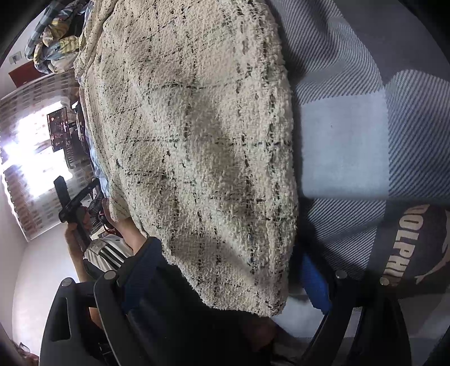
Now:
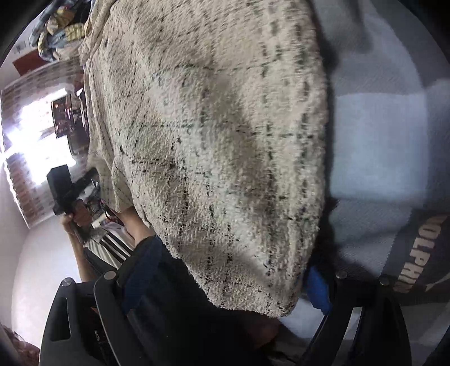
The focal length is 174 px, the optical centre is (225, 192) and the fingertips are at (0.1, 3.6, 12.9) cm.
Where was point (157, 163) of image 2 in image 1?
[150, 175]
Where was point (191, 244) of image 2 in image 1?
[183, 248]
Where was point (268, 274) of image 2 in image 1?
[252, 273]
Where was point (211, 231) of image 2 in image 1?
[200, 235]
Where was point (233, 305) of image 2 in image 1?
[224, 306]
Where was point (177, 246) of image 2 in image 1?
[170, 250]
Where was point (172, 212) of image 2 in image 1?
[164, 219]
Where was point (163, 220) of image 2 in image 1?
[157, 227]
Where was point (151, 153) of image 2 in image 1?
[144, 166]
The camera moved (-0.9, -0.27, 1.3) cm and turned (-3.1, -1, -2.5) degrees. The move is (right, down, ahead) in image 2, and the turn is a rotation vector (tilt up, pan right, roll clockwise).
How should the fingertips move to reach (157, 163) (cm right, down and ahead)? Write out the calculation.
In image 1: (150, 175)
Lens distortion: small
With the camera's turn undone = (150, 175) rotated by (3.1, 1, 2.5) degrees = (154, 162)
Shift in x = 154 - 157 = -3 px, too small to triangulate
Depth by eye ~ 14.0 cm
Right of the camera ~ -5.8 cm
Down from the camera ~ -2.5 cm
From the fingertips = (right, down, depth) - fingertips = (-5.8, -2.5, 14.0) - (0.1, 3.6, 12.9) = (-5.9, -6.1, 1.1) cm
If I closed now, would that point be between the fingertips? no
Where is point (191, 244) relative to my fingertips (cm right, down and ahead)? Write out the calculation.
In image 1: (183, 248)
Lens distortion: small
With the camera's turn undone = (183, 248) rotated by (3.1, 1, 2.5) degrees = (185, 236)
Shift in y = 236 - 244 = -8 px, too small to triangulate
Depth by eye ~ 13.7 cm
Right of the camera ~ -2.8 cm
Down from the camera ~ 4.3 cm
From the fingertips = (right, down, depth) - fingertips = (-2.8, 4.3, 13.7) - (0.1, 3.6, 12.9) = (-2.9, 0.7, 0.8) cm
If I closed now, would that point be between the fingertips? maybe
